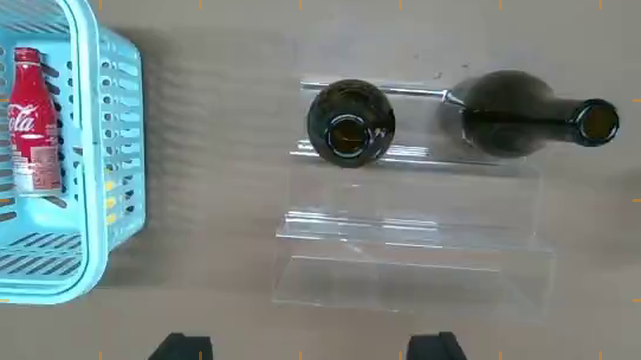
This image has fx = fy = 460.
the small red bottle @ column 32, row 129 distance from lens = 0.56 meters
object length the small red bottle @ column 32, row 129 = 0.18 meters
